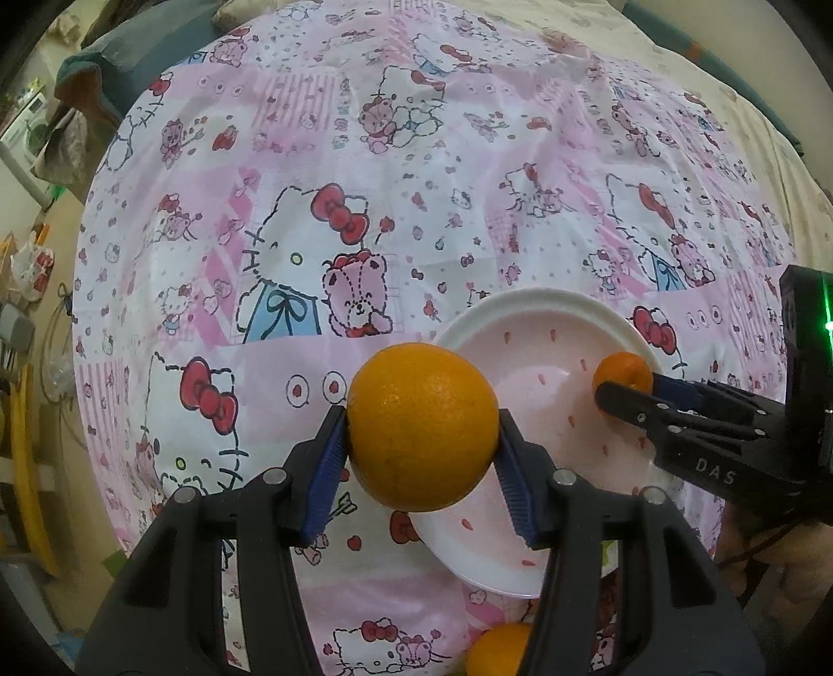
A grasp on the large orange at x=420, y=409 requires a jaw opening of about 48 mm.
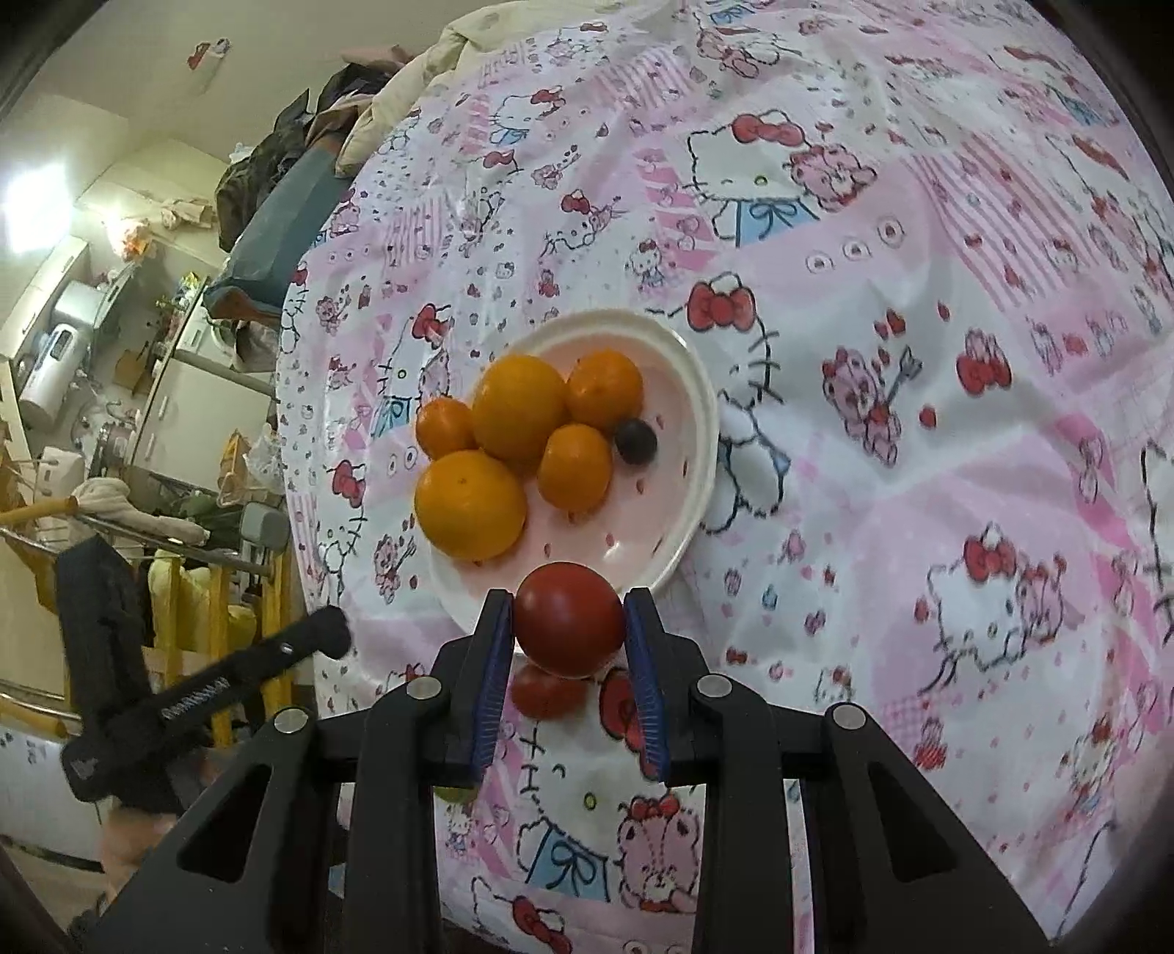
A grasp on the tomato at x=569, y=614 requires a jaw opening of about 30 mm.
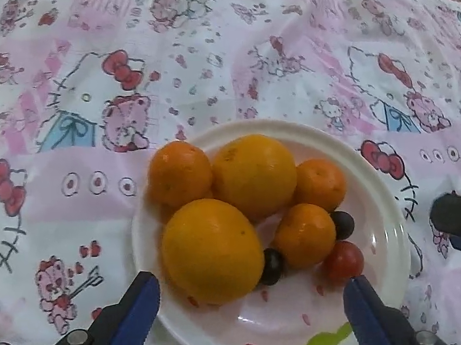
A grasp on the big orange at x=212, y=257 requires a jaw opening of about 57 mm.
